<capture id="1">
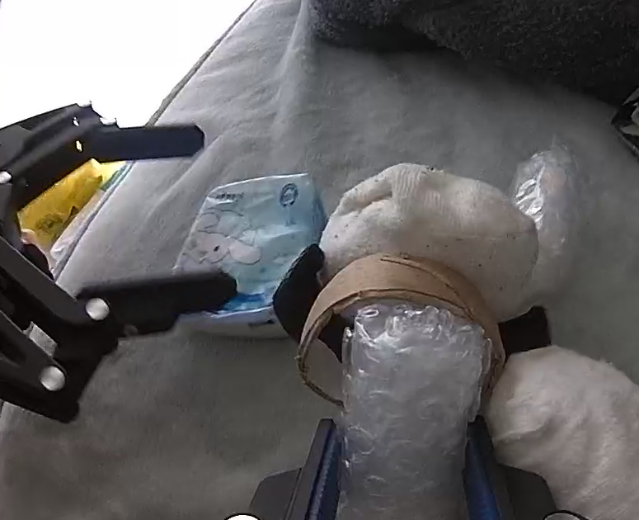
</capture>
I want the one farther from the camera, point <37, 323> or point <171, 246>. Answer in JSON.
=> {"estimate": "point <171, 246>"}
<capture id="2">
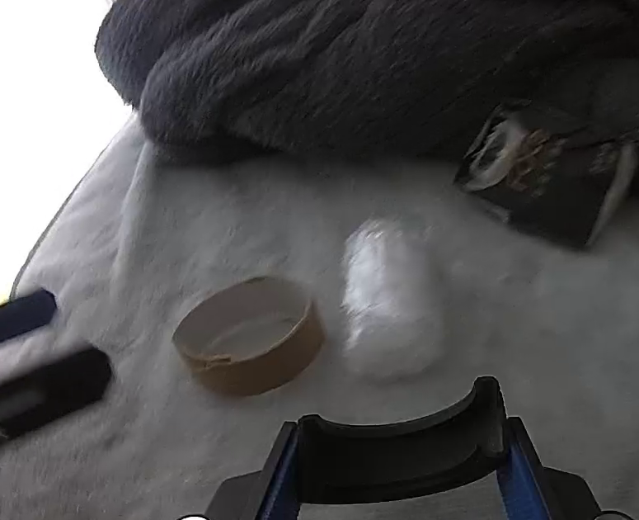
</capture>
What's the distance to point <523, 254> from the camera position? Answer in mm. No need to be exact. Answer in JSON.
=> {"estimate_mm": 207}
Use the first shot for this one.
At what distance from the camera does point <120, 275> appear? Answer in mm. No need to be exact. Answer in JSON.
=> {"estimate_mm": 246}
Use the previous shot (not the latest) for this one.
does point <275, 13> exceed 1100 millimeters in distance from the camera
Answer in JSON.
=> {"estimate": false}
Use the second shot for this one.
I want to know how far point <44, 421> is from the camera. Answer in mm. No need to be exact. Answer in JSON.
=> {"estimate_mm": 114}
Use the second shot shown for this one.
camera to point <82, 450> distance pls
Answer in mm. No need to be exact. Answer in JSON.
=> {"estimate_mm": 182}
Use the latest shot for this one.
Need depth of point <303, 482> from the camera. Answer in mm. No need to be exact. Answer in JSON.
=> {"estimate_mm": 109}
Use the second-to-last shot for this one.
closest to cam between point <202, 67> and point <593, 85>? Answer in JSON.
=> {"estimate": "point <593, 85>"}
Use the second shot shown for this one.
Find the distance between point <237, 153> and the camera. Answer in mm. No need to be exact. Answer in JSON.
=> {"estimate_mm": 328}
